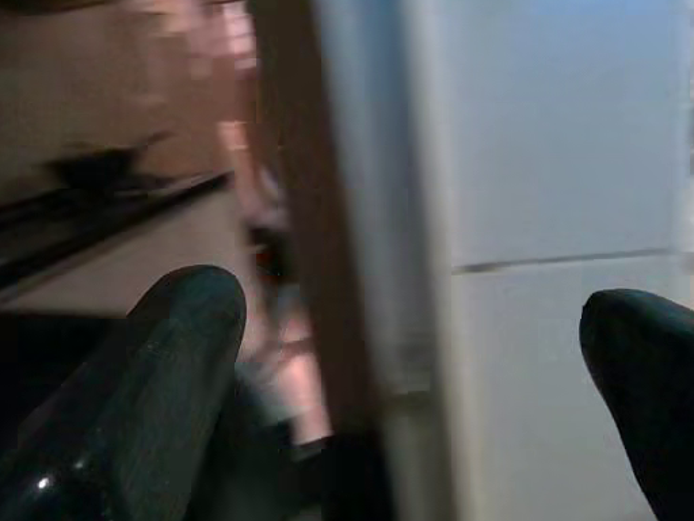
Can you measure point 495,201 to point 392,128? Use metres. 0.074
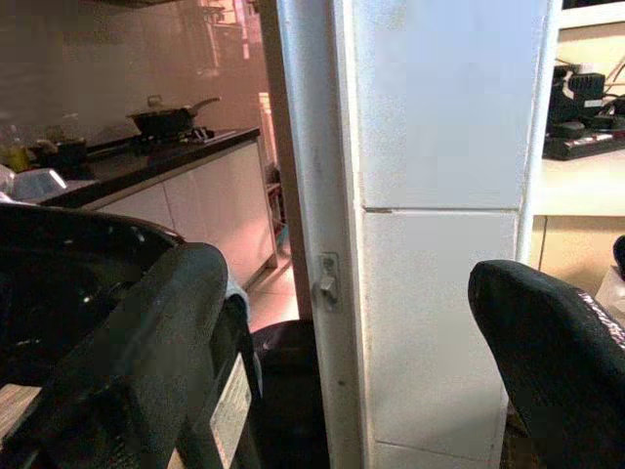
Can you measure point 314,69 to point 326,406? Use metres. 0.320
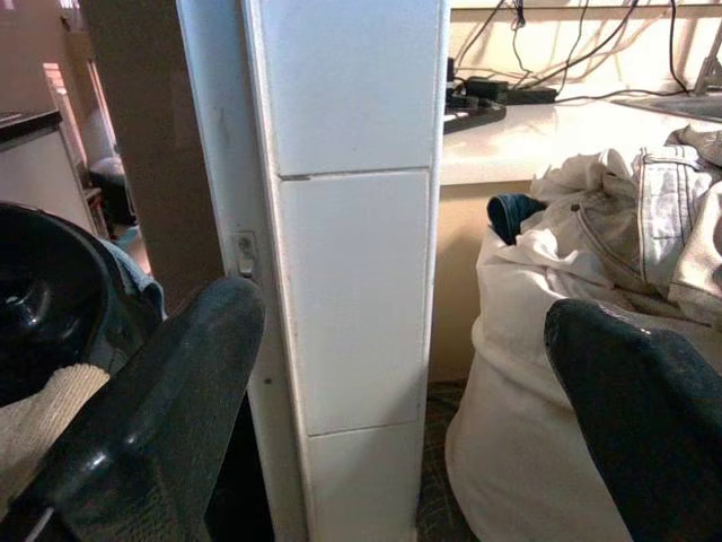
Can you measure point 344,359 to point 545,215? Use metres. 0.254
